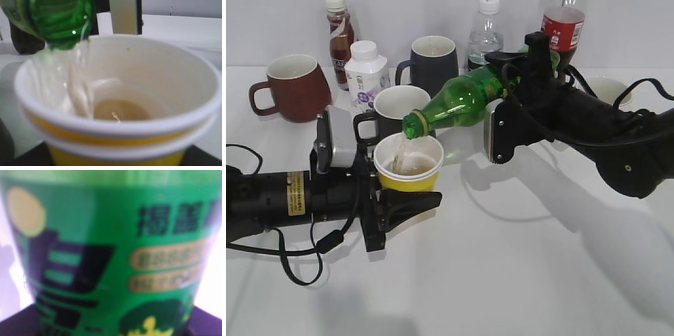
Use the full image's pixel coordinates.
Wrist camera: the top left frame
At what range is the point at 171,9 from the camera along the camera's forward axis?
63.5 cm

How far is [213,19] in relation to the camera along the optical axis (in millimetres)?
552

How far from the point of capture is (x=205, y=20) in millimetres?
546

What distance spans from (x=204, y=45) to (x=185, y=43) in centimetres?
3.8

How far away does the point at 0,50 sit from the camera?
0.372 metres

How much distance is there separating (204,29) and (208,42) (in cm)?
10.4

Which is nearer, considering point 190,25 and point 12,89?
point 12,89

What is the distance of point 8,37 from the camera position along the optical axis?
17.68 inches

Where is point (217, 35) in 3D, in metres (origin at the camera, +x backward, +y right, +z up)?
(-0.421, 0.261, 0.102)

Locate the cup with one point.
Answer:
[114, 152]

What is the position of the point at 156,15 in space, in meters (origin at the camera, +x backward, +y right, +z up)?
(-0.610, 0.162, 0.219)

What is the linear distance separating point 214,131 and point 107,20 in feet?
1.488

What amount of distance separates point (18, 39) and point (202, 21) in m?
0.517

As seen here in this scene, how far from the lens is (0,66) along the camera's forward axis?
0.304 meters

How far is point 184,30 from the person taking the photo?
0.463 m

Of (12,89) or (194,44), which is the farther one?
(194,44)

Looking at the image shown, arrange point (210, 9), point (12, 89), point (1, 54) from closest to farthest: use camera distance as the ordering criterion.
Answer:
point (12, 89) → point (1, 54) → point (210, 9)

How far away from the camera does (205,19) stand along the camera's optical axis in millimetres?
554
